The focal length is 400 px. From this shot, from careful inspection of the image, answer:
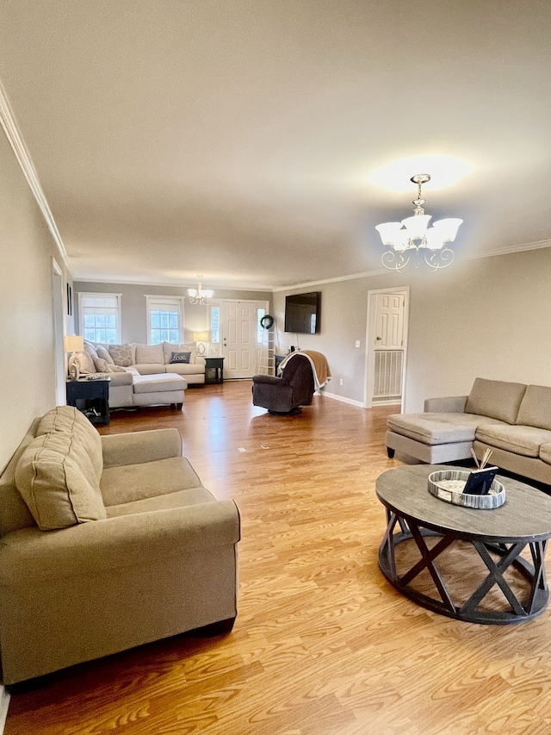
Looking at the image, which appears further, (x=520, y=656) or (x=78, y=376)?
(x=78, y=376)

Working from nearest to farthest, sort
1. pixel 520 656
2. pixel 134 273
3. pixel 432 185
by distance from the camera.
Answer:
pixel 520 656
pixel 432 185
pixel 134 273

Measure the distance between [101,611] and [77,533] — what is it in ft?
1.06

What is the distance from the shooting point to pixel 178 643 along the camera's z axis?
5.96 ft

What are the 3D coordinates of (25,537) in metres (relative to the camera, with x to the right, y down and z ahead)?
(-0.94, 0.64, 1.52)

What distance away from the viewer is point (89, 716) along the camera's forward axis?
146 centimetres

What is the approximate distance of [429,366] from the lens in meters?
5.68

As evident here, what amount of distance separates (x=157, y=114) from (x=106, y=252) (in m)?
4.13

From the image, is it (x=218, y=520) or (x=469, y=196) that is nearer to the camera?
(x=218, y=520)

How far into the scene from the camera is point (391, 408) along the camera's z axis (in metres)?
7.02

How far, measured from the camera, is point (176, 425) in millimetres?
5773

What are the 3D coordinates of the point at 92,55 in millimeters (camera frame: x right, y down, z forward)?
(-661, -1127, 1463)

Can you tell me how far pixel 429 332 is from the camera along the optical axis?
566 cm

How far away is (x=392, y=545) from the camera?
2.32 meters

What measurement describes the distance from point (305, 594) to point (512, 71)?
2.49 meters

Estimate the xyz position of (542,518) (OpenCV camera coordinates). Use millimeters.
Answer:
(1352, 762, 2047)

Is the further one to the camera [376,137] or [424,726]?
[376,137]

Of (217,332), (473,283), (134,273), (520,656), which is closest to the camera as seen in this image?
(520,656)

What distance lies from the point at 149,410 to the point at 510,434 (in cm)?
529

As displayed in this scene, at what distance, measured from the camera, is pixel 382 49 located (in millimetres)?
1399

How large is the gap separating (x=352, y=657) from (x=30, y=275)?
2790mm

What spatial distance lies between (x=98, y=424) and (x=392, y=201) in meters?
4.74

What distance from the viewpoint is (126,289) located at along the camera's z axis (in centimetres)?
914
